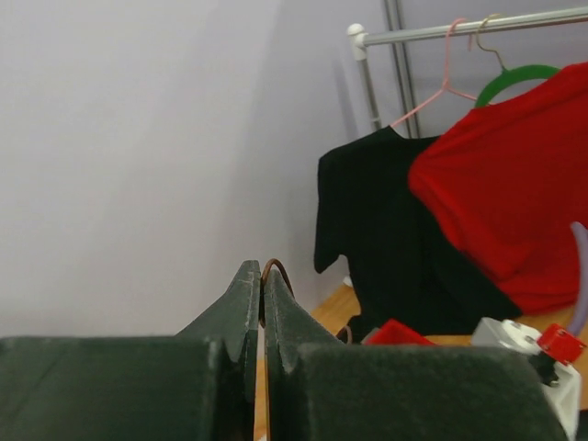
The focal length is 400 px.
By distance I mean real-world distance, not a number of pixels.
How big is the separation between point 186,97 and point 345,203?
336mm

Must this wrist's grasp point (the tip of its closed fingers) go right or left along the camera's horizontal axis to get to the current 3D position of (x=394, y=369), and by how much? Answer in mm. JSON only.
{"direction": "right", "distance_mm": 21}

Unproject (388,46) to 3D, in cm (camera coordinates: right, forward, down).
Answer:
(21.2, 91.8, -39.5)

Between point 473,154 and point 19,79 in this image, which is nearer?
point 19,79

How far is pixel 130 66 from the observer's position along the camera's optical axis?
1.914ft

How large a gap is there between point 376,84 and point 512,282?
0.506 metres

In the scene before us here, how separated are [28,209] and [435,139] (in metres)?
0.657

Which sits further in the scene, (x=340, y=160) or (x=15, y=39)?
(x=340, y=160)

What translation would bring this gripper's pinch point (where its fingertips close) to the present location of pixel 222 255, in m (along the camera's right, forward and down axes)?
(-0.130, 0.627, 0.050)

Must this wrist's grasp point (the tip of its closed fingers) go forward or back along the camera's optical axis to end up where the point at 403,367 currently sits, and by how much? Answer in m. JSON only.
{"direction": "back", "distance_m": 0.115}

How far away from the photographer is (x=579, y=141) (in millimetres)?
633

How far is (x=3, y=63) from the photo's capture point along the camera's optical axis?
482 millimetres

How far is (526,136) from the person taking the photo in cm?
64.7

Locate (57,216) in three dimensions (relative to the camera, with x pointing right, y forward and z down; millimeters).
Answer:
(-355, 566, -6)

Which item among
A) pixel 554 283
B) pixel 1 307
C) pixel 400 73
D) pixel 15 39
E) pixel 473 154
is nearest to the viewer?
pixel 15 39

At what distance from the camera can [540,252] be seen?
794mm

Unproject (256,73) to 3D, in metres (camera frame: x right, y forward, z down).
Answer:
(-0.069, 0.724, -0.270)

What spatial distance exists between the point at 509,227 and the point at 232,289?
791 mm

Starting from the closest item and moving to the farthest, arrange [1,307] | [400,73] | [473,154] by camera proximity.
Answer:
[1,307] < [473,154] < [400,73]

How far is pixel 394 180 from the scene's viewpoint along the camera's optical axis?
29.26 inches

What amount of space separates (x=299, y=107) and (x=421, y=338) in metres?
0.500

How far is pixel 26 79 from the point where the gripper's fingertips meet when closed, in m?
0.537

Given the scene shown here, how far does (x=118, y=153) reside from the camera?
1.974ft

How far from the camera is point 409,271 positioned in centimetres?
81.4

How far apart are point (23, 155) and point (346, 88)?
0.633 meters

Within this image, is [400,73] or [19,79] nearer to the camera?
[19,79]

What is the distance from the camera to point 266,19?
0.712 meters
